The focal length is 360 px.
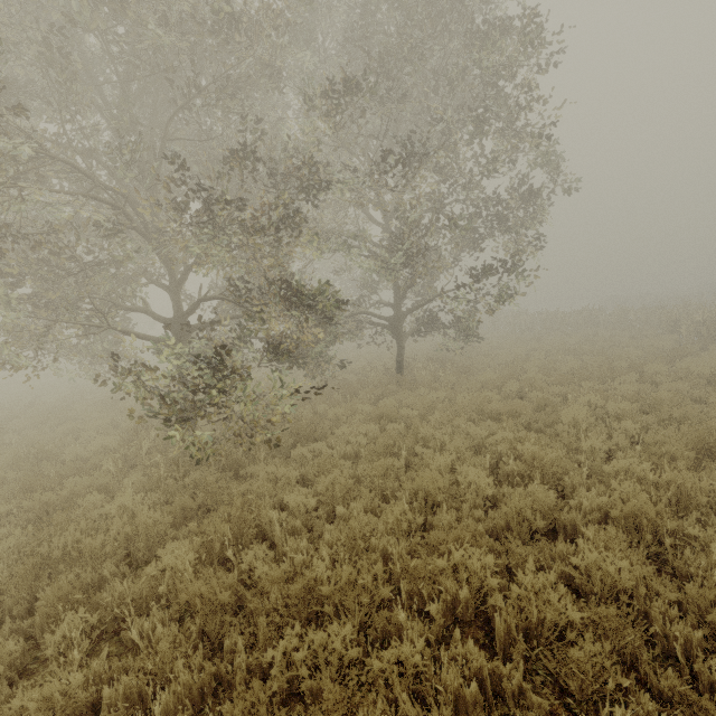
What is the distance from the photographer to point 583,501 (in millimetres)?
4922

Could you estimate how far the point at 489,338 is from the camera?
79.9ft

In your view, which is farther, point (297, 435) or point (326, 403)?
point (326, 403)

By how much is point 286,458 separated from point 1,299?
758cm

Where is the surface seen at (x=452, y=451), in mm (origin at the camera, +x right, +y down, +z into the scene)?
(1787, 1765, 6766)

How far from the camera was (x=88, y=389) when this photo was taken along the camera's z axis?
18.3 metres

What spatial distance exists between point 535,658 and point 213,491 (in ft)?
18.0

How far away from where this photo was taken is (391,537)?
4.63 meters

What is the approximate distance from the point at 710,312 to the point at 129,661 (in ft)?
78.8

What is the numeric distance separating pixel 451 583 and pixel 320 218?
990cm

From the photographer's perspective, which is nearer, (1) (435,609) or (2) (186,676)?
(2) (186,676)

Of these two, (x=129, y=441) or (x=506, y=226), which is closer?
(x=129, y=441)

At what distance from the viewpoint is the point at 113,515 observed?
5.52m

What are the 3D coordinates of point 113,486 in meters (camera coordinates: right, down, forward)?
(-4.57, 2.40, 6.70)

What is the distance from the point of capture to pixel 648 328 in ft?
68.5

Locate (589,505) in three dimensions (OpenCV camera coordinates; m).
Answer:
(3.17, 2.02, 4.92)

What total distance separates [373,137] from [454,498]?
9.24 metres

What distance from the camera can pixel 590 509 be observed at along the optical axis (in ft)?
16.1

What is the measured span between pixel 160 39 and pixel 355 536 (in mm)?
8930

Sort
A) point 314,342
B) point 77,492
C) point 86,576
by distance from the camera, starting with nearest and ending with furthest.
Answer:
point 86,576 → point 77,492 → point 314,342

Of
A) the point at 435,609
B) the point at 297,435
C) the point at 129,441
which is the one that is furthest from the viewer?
the point at 129,441

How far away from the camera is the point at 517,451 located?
662 centimetres

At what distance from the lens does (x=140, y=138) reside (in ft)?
22.5
